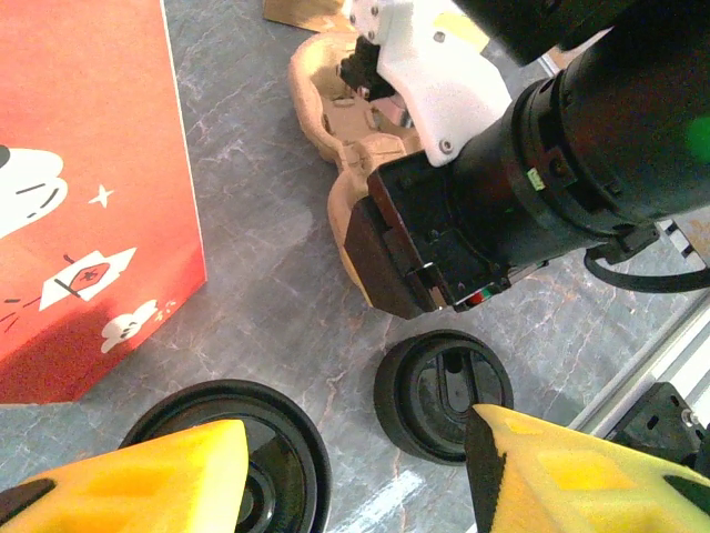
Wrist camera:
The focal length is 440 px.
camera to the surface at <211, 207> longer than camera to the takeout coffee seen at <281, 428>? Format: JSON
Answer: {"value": true}
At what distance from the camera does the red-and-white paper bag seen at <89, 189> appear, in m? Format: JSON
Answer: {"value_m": 0.123}
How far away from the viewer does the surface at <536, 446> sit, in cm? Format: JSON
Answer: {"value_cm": 7.2}
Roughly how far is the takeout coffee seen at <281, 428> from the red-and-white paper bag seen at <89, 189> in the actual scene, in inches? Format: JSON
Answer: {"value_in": 4.5}
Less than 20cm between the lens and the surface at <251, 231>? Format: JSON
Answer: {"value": false}
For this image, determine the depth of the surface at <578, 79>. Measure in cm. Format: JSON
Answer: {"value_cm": 12.2}
